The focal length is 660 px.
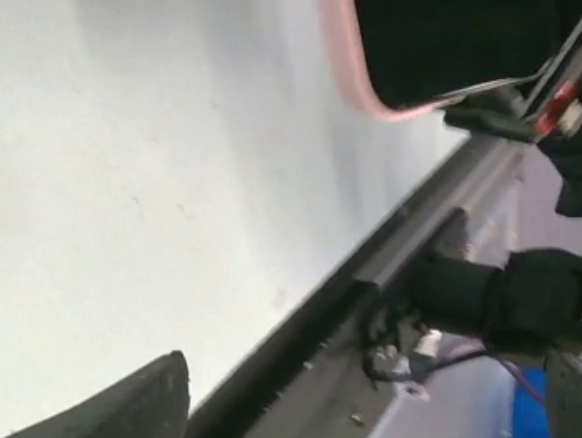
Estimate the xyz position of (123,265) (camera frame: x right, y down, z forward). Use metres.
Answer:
(-0.070, 0.019, 0.283)

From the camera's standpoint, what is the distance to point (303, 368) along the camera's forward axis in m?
0.412

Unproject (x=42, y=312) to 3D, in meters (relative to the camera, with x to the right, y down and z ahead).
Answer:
(-0.092, 0.035, 0.252)

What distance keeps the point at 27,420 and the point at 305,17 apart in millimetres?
247

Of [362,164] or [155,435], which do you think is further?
[362,164]

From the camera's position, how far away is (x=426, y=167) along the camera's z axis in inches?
21.24

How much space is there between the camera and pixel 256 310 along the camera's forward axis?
36.6 cm

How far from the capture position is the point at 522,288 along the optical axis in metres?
0.465

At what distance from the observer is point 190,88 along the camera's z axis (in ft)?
0.999

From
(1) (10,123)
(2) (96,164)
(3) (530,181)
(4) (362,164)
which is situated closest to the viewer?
(1) (10,123)

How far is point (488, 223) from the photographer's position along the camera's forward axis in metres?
0.690

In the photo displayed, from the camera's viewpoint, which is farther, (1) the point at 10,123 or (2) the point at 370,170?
(2) the point at 370,170

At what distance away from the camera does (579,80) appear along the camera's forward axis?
225mm

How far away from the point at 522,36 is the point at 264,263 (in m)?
0.199

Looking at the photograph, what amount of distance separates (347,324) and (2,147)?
0.880 feet

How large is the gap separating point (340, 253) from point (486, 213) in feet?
0.977

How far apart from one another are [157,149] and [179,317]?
0.259 feet

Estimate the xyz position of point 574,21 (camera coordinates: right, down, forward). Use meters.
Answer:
(0.097, -0.068, 0.220)

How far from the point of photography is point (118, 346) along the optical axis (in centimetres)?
28.5

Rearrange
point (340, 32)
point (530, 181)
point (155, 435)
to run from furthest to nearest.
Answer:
point (530, 181) > point (340, 32) > point (155, 435)

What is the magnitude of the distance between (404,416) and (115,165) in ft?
1.300

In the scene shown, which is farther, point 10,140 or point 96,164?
point 96,164

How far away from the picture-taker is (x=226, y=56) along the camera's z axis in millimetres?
322
